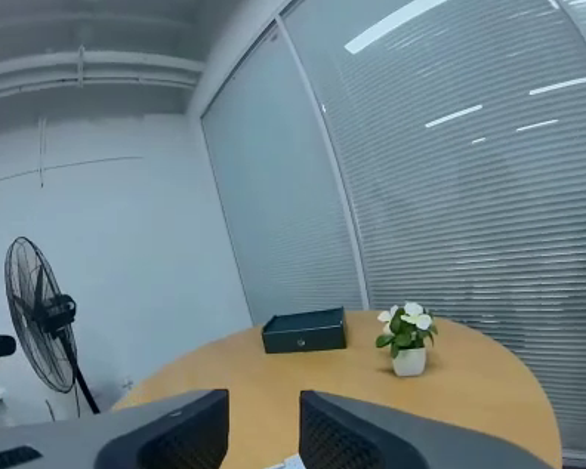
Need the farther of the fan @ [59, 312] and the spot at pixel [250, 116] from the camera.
spot at pixel [250, 116]
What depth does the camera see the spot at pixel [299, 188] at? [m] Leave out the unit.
1.244
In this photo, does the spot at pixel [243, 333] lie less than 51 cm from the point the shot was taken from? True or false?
False.
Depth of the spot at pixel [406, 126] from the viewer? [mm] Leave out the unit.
820
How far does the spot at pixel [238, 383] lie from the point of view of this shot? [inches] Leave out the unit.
18.4
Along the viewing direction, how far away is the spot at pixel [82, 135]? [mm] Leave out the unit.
1432
